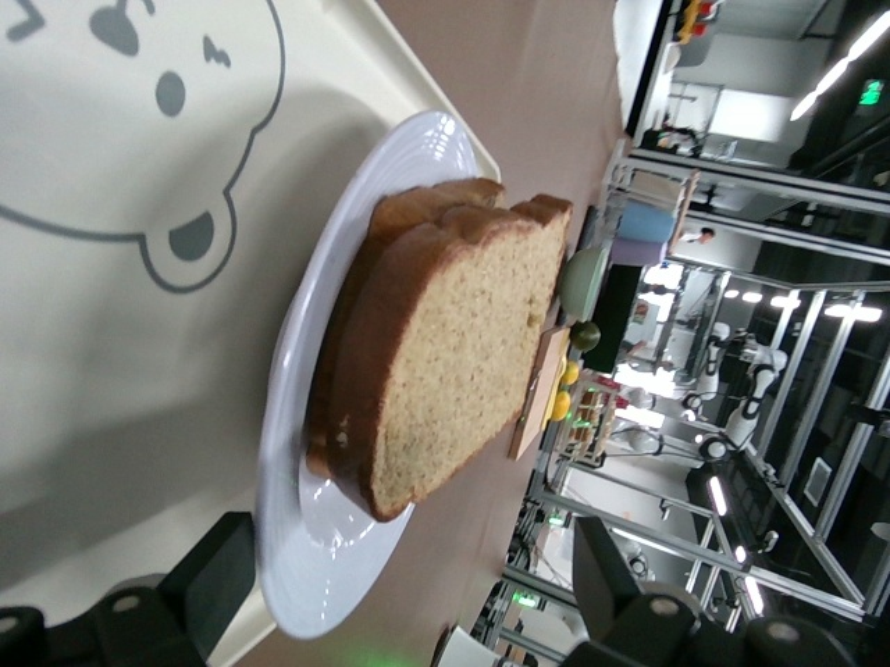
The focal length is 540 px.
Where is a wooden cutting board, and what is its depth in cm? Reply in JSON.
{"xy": [554, 341], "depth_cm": 97.3}
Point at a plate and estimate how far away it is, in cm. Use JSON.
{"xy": [323, 549], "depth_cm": 20.6}
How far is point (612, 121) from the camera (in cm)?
100.1
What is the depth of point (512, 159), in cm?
45.5
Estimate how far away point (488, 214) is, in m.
0.194
